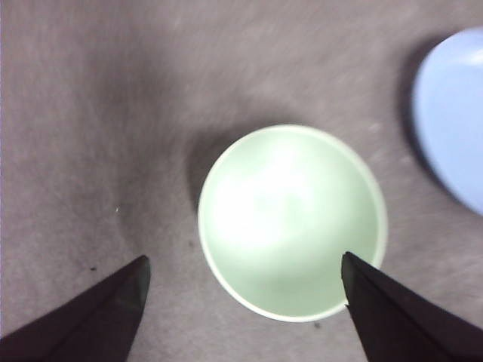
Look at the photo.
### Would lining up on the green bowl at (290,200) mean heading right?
Yes.

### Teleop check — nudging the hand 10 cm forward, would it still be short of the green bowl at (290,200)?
Yes.

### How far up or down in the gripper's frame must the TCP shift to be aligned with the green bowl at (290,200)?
Down by 0.047 m.

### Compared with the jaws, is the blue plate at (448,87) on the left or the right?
Right.

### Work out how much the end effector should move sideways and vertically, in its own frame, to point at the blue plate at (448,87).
Right by 0.204 m and up by 0.038 m.

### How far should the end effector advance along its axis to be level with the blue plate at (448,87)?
Approximately 0.257 m.

